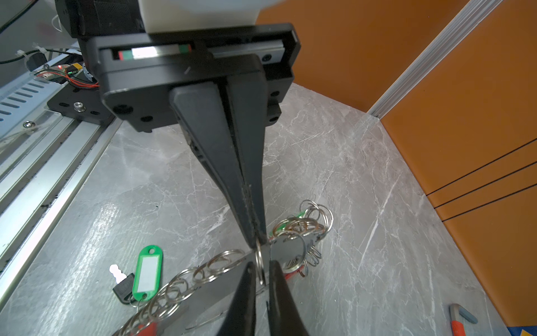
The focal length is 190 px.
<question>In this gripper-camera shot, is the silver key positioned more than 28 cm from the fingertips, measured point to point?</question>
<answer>no</answer>
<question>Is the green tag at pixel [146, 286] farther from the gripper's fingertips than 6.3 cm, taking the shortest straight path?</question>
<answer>yes</answer>
